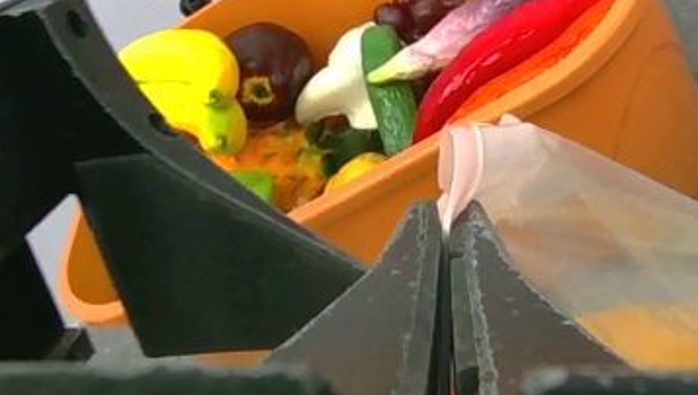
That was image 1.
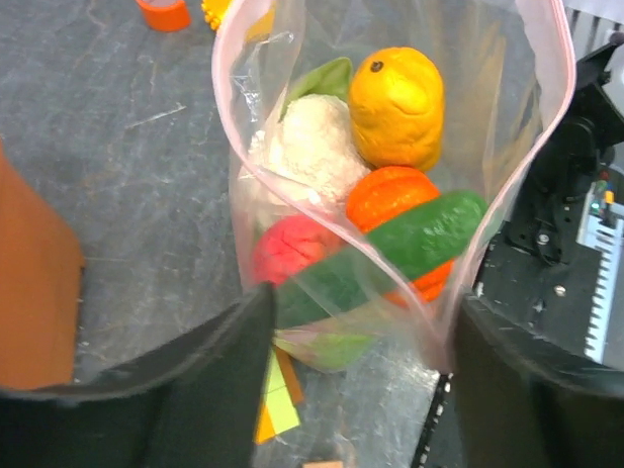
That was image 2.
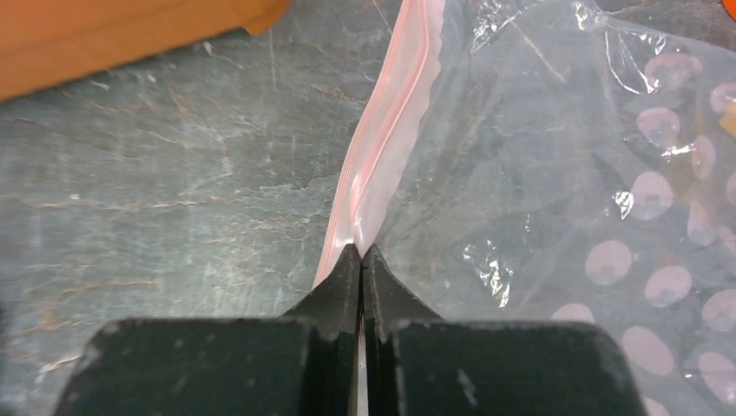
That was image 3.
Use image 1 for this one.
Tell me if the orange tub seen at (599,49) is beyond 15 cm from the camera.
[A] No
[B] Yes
B
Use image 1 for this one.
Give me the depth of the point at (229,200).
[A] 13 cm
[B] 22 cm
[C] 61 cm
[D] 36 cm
B
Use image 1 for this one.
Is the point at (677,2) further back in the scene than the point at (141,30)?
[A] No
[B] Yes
A
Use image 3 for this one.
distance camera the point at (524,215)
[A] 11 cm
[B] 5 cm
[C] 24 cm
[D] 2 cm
C
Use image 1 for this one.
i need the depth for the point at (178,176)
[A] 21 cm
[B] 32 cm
A
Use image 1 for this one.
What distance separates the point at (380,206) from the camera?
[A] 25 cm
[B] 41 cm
B
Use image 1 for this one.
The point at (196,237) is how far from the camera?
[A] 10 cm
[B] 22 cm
B
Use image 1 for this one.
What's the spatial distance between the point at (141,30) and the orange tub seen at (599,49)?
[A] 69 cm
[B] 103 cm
A
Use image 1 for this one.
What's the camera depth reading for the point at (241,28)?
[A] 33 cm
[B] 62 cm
B
